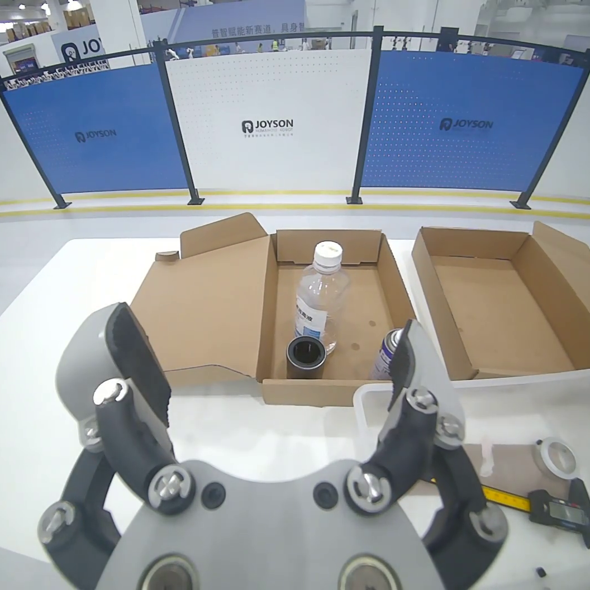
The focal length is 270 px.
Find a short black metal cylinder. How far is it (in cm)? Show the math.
Location: (305, 357)
Edges: (306, 336), (306, 379)
Span in the image = 379 - 336 = 43 px
Actual span ≈ 5.5 cm
Distance = focal length × actual span / span in the image = 270 × 5.5 / 43 = 34.5 cm
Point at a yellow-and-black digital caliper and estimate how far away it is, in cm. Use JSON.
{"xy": [543, 505], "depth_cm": 25.1}
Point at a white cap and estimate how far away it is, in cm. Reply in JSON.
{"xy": [328, 255], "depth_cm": 28.6}
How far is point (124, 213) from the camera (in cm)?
247.3
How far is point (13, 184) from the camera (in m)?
2.612
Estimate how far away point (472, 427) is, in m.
0.328
